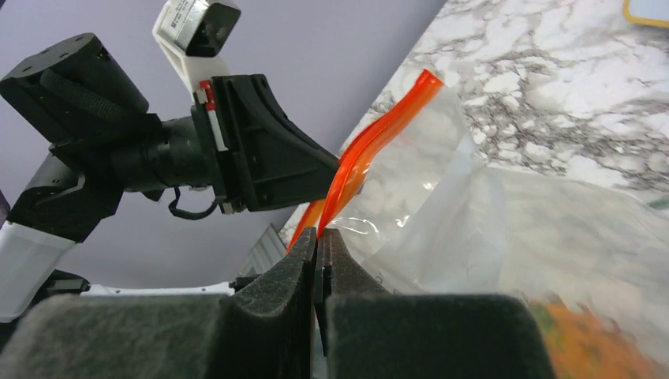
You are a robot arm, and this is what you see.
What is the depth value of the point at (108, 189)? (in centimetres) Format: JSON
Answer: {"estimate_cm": 27.5}
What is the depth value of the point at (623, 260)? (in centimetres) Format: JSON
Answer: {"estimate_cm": 32.2}
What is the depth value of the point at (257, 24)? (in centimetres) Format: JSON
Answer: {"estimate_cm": 61.6}
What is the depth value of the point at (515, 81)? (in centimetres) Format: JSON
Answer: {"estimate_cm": 50.4}
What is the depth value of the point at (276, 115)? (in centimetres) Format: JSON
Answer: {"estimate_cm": 26.1}
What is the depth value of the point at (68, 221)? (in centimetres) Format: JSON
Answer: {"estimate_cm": 28.0}
